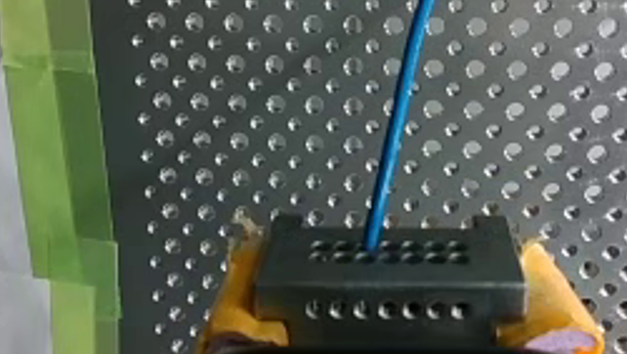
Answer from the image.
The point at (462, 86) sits 36.1 centimetres from the camera.
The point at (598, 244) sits 36.8 centimetres from the camera.
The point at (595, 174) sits 35.9 centimetres from the camera.
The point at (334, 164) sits 38.6 centimetres from the camera.
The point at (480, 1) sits 34.8 centimetres from the camera.
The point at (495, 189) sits 37.1 centimetres from the camera.
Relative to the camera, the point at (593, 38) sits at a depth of 34.2 centimetres.
